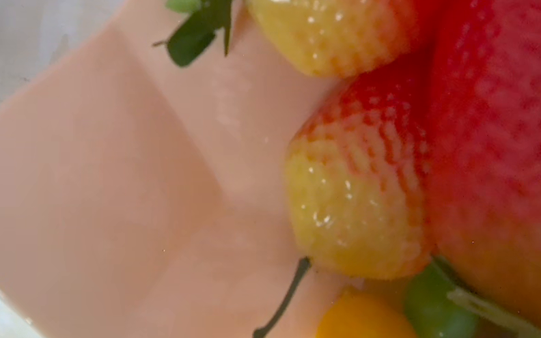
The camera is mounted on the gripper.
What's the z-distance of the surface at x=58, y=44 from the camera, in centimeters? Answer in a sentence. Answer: The surface at x=58, y=44 lies at roughly 17.0 cm from the camera.
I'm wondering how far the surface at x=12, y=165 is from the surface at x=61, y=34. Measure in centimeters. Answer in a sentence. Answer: As the crow flies, the surface at x=61, y=34 to the surface at x=12, y=165 is 9.1 cm.
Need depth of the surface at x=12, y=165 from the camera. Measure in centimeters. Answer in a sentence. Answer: Seen from the camera, the surface at x=12, y=165 lies at a depth of 9.5 cm.
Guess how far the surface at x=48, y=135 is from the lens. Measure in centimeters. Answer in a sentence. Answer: The z-distance from the camera to the surface at x=48, y=135 is 9.7 cm.
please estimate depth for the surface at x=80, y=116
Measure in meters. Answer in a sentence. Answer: The surface at x=80, y=116 lies at roughly 0.099 m from the camera.
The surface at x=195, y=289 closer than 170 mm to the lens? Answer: Yes
